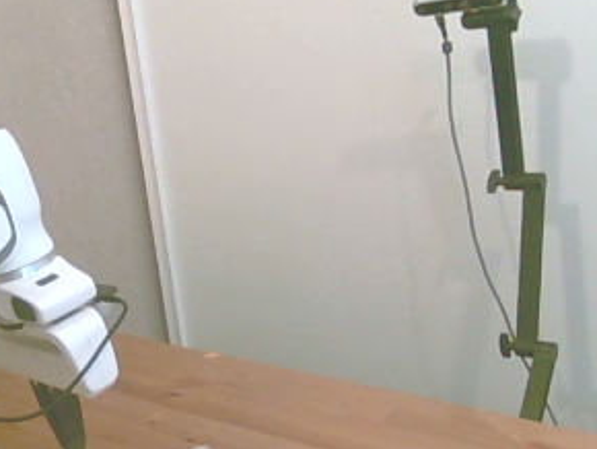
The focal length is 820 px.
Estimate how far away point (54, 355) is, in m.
0.756
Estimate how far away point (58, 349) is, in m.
0.751
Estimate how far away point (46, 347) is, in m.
0.768
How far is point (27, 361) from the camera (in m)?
0.803
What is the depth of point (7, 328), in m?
0.777
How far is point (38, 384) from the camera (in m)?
0.823
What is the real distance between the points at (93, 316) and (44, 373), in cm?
9.2
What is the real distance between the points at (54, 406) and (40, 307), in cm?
14.8
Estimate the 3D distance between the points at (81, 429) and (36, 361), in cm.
9.5
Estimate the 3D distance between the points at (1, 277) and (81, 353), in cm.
10.2
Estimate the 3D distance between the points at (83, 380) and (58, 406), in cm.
9.6
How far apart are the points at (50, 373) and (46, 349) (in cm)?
2.7
